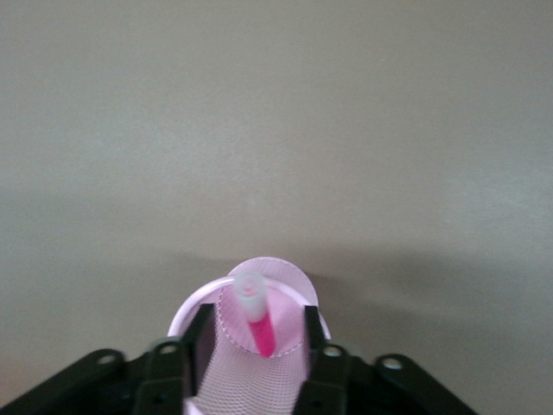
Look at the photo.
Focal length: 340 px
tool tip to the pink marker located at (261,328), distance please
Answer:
4.8 centimetres.
